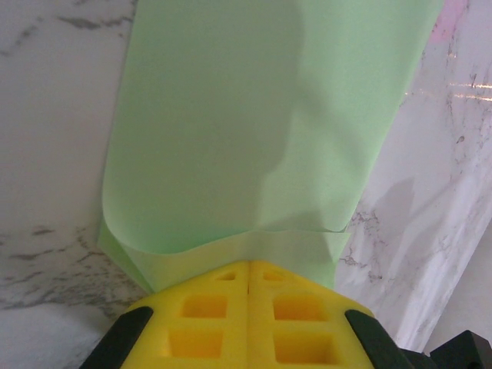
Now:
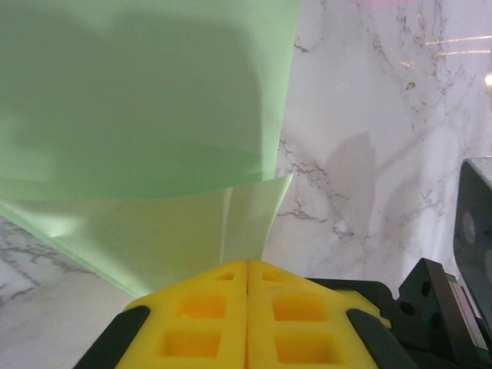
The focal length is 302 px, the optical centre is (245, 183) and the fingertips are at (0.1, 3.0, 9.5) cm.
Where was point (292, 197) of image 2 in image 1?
[348, 244]
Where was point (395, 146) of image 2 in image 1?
[433, 195]
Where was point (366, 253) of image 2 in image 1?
[385, 294]
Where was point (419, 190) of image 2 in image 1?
[438, 235]
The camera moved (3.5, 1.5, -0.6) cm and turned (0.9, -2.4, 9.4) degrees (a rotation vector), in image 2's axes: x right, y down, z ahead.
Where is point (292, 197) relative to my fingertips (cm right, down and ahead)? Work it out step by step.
In image 1: (348, 244)
Lens distortion: small
Corrected for the turn = (348, 244) rotated by (-0.9, 2.4, -9.4) degrees = (372, 231)
Disparity in x = 372 − 292 = 80 px
Pixels from centre = 372 − 245 = 127 px
Depth = (focal length × move right − pixels from centre × move ahead) / disparity = (302 × 3.5 − 127 × (-0.6)) / 80 = (1057 − (-76.2)) / 80 = 1133.2 / 80 = 14.2 cm
Right of the camera = (x − centre x) × depth / focal length = (292 − 245) × 14.2 / 302 = 2.2 cm
Down from the camera = (y − centre y) × depth / focal length = (197 − 183) × 14.2 / 302 = 0.7 cm
Offset = (right, down, depth) − fingertips = (2.2, 0.7, 14.2) − (0.1, 3.0, 9.5) = (2.1, -2.3, 4.7) cm
Between the fingers? no
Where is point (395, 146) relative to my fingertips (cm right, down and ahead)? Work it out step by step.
In image 1: (433, 195)
Lens distortion: small
Corrected for the turn = (433, 195) rotated by (-0.9, 2.4, -9.4) degrees = (451, 167)
Disparity in x = 451 − 395 = 56 px
Pixels from centre = 451 − 245 = 206 px
Depth = (focal length × move right − pixels from centre × move ahead) / disparity = (302 × 3.5 − 206 × (-0.6)) / 56 = (1057 − (-123.6)) / 56 = 1180.6 / 56 = 21.1 cm
Right of the camera = (x − centre x) × depth / focal length = (395 − 245) × 21.1 / 302 = 10.5 cm
Down from the camera = (y − centre y) × depth / focal length = (146 − 183) × 21.1 / 302 = -2.6 cm
Offset = (right, down, depth) − fingertips = (10.5, -2.6, 21.1) − (0.1, 3.0, 9.5) = (10.4, -5.6, 11.6) cm
Between the fingers? no
